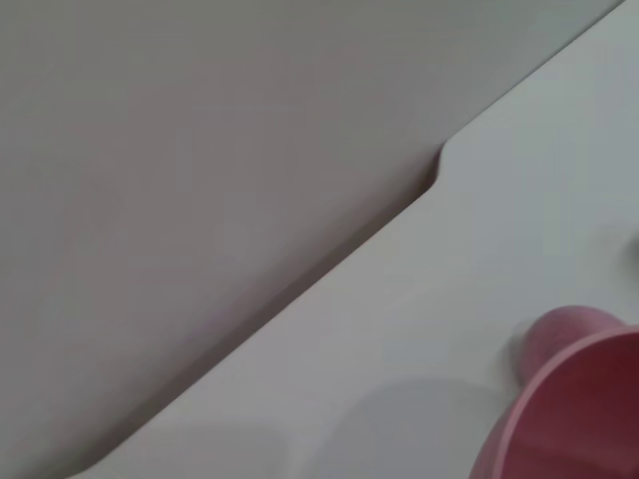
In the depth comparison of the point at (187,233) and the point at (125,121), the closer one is the point at (125,121).
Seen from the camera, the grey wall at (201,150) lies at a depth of 29 cm.
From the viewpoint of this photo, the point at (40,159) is 23 cm away.
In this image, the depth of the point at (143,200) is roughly 28 cm.
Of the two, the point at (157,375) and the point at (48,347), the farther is the point at (157,375).
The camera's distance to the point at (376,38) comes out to 35 cm.
